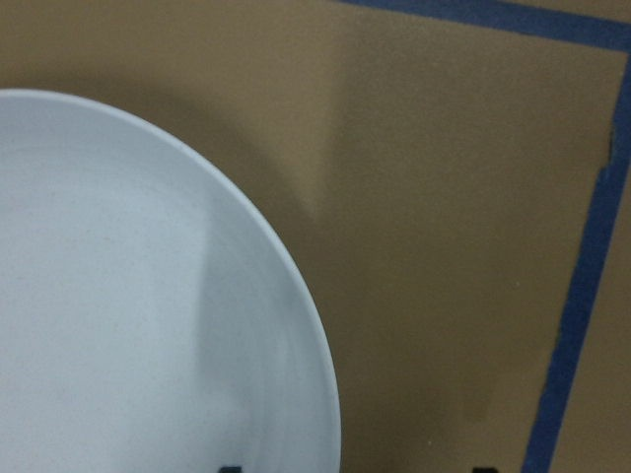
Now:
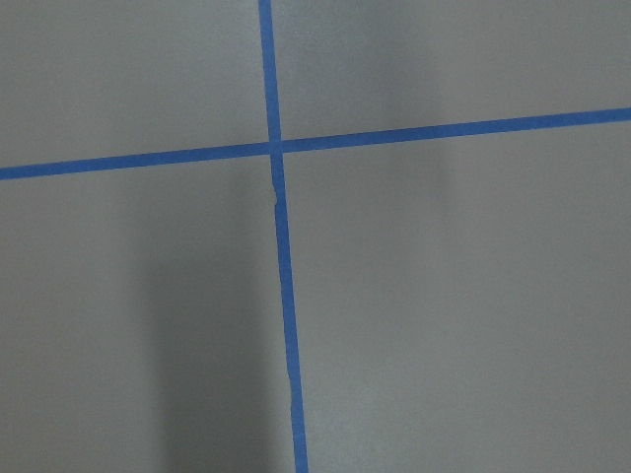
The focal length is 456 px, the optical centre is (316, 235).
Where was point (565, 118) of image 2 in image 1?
out of view
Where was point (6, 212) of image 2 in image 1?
[46, 20]
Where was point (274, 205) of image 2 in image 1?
[604, 167]
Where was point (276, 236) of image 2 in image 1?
[585, 236]
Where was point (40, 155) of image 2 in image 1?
out of view
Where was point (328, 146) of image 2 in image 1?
out of view
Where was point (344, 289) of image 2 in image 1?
out of view
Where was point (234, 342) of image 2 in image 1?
[424, 420]
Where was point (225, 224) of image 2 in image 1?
[483, 176]
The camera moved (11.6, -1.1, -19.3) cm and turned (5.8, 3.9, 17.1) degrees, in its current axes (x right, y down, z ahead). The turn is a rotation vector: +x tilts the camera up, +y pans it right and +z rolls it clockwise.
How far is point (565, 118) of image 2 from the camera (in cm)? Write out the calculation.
In image 1: out of view, so can't triangulate
Estimated depth ≈ 36.2 cm
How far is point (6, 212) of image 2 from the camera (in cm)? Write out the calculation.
In image 1: (46, 20)
Lens distortion: small
With the camera's turn undone = (46, 20) rotated by (-5.8, -3.9, -17.1) degrees = (-34, 158)
Shift in y = 158 - 212 = -54 px
Pixels from centre = 158 - 235 = -77 px
Depth = (focal length × move down - pixels from centre × move ahead) / shift = (456 × (-1.1) - (-77) × (-19.3)) / (-54) = (-501.6 - 1486.1) / (-54) = -1987.7 / (-54) = 36.8 cm
